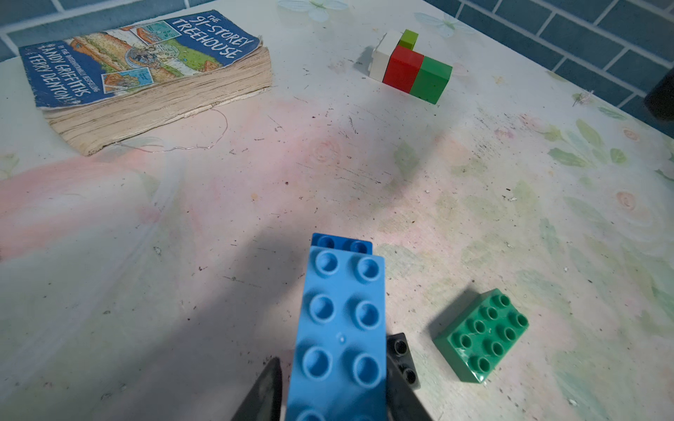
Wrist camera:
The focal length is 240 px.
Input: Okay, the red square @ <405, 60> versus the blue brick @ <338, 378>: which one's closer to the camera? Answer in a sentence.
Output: The nearer one is the blue brick.
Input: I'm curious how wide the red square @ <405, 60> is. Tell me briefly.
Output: 3.8 cm wide.
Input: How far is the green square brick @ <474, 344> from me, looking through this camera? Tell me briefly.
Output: 16.6 cm from the camera.
